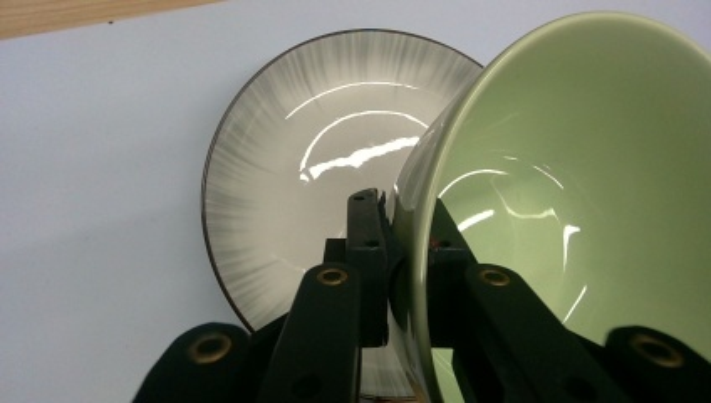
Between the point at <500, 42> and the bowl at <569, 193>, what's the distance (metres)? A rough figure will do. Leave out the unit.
0.17
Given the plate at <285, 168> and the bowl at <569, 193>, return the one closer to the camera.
bowl
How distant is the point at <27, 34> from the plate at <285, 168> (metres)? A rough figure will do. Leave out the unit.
0.15
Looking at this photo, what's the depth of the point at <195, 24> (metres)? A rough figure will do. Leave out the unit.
0.21
